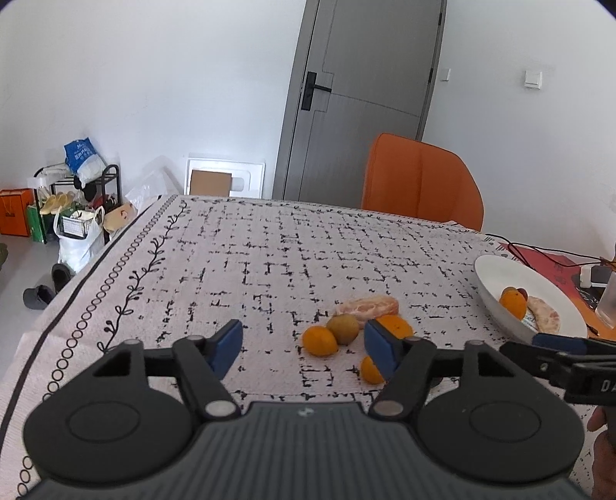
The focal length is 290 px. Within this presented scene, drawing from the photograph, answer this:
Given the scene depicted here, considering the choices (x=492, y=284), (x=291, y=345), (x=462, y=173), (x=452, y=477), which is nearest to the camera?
(x=452, y=477)

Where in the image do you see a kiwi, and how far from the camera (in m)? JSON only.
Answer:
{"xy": [344, 328], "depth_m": 0.224}

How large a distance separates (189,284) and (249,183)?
4.829 ft

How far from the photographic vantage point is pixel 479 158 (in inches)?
45.06

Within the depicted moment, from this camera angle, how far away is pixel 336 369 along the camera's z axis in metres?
0.21

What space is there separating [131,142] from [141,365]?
181.5cm

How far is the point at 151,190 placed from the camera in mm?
1373

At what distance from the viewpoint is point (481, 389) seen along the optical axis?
0.196 feet

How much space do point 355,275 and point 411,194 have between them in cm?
59.1

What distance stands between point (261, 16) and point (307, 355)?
1719 millimetres

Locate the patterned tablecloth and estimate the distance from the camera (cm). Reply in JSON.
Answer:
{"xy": [269, 250], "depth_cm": 34.3}

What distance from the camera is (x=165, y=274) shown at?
26.6 centimetres

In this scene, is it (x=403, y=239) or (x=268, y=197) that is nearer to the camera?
(x=403, y=239)

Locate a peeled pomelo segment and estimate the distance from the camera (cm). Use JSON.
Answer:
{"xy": [367, 306], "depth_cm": 25.2}

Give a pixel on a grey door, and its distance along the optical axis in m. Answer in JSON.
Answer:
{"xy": [366, 96], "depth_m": 1.480}

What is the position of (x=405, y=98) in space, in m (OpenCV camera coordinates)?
(0.619, -0.989, 1.509)

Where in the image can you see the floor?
(45, 262)

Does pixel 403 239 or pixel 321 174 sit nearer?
pixel 403 239

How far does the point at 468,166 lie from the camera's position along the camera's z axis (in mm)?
1230

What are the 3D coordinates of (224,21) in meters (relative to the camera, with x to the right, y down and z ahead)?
(-0.449, -1.311, 1.140)

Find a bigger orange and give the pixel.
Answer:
[396, 327]

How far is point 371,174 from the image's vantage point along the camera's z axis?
69.8 cm

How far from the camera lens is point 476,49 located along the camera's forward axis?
1024 millimetres
